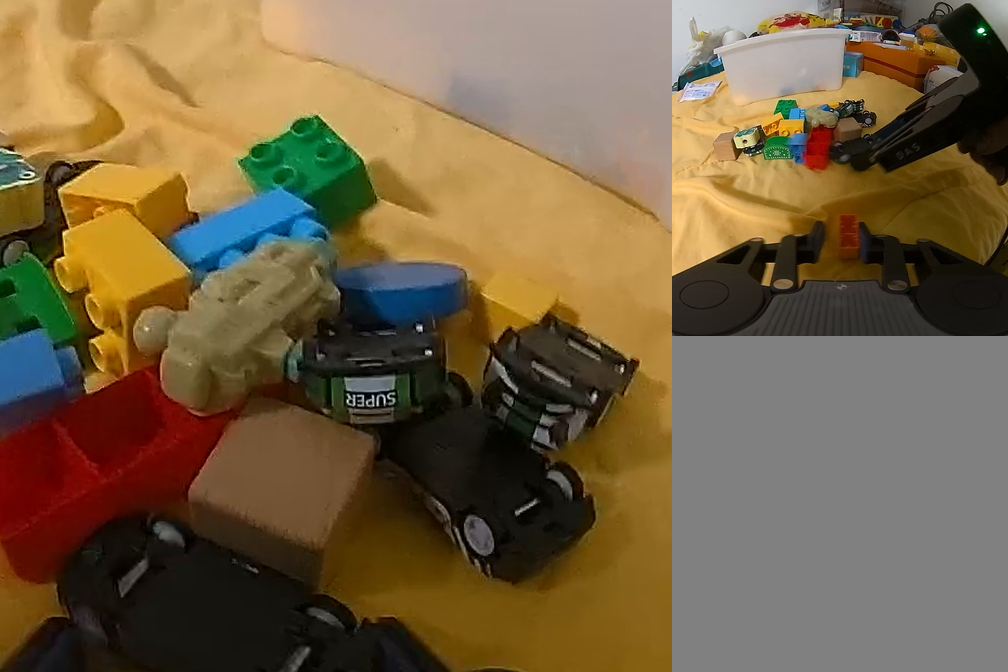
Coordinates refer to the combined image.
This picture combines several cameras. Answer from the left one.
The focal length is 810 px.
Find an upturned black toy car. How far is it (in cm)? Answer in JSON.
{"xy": [224, 644], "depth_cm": 14.9}
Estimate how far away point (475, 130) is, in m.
0.287
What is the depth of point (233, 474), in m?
0.157
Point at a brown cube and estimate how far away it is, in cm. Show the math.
Position in the image: (284, 498)
Edges: (245, 556), (308, 411)
Span in the image = √((308 − 245)² + (556 − 411)²) = 158 px
Physical span ≈ 3.2 cm
Distance from the camera = focal length × physical span / span in the image = 810 × 3.2 / 158 = 16.4 cm
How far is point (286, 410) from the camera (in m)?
0.164
